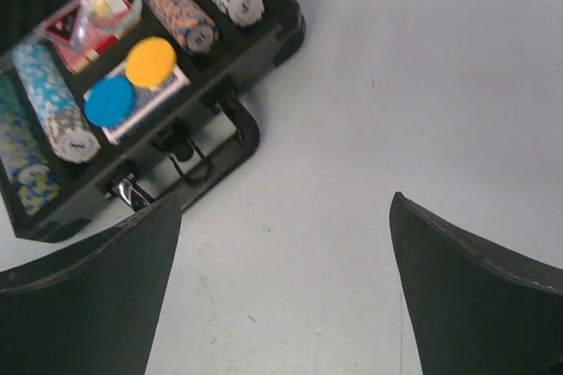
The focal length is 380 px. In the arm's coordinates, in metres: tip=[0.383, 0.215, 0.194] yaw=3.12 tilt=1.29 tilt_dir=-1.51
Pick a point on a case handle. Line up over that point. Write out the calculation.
Case handle: at (214, 159)
Going straight down, the gripper lands at: (349, 263)
Gap right in the picture ~ -0.113 m
Gap up in the picture ~ 0.095 m
Picture right, in the arm's axes = (cos(yaw), sin(yaw)) = (cos(3.12), sin(3.12)) = (-1.000, 0.022)
Picture up, in the arm's axes = (-sin(yaw), cos(yaw)) = (-0.022, -1.000)
Move = gap right * picture right + gap up * picture up = -0.113 * (-1.000, 0.022) + 0.095 * (-0.022, -1.000) = (0.111, -0.097) m
New position = tip + move = (0.383, 0.215) + (0.111, -0.097) = (0.494, 0.118) m
Distance to move = sqrt(0.111**2 + (-0.097)**2) = 0.147 m
Lined up already (within 0.02 m)? 0.147 >= 0.02, so no
